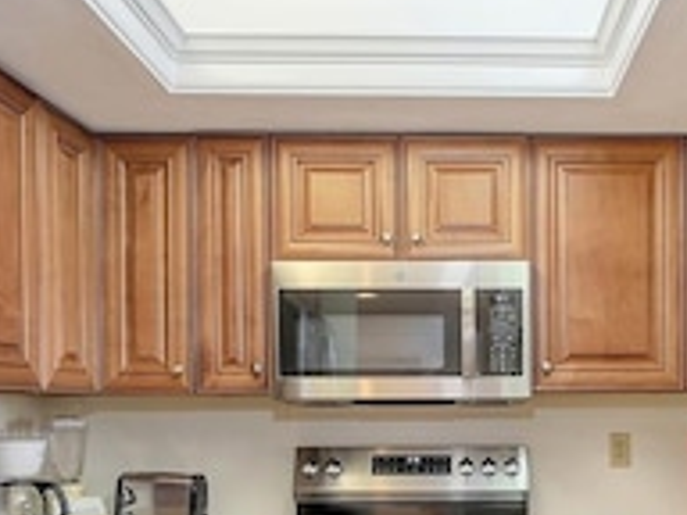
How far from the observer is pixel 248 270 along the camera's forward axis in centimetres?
273

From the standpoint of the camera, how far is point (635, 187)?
2633 mm

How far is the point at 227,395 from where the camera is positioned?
9.15ft

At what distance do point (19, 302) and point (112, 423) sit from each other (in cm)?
77

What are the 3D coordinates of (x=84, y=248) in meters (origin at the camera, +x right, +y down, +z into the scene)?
(-0.70, 0.00, 2.71)

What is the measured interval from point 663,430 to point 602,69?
121 centimetres

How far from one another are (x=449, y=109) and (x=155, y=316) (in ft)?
3.45

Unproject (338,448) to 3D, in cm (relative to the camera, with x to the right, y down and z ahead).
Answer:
(0, 63, 282)

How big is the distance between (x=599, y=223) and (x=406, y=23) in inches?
31.0

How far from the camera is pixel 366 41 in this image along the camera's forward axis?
92.0 inches

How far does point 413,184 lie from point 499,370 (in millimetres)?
611

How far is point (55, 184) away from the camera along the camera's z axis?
8.50ft

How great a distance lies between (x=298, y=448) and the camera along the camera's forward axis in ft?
9.36

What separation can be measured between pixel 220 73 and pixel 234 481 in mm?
1277

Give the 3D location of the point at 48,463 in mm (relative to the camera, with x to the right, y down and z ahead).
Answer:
(-837, 622, 2696)

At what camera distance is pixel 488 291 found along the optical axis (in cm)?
256

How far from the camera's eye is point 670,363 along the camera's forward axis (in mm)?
2536

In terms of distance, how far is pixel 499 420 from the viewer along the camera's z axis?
2835mm
